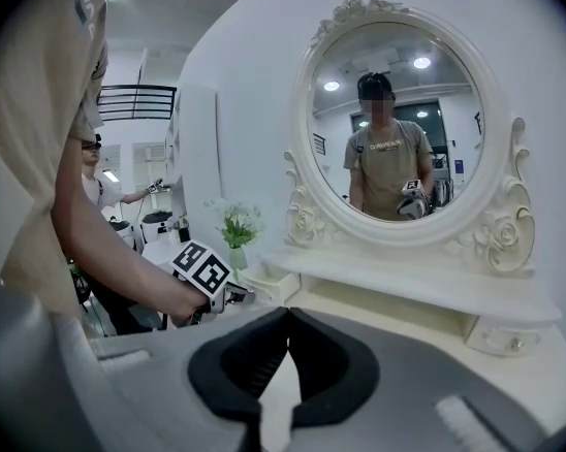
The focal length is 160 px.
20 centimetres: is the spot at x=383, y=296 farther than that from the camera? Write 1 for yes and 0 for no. 1
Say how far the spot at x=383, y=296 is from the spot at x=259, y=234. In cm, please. 39.7 centimetres
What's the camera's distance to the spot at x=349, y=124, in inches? 14.8 inches
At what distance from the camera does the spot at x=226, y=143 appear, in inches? 35.6 inches
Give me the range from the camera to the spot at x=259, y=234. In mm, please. 488 millimetres
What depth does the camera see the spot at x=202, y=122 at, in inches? 36.0 inches
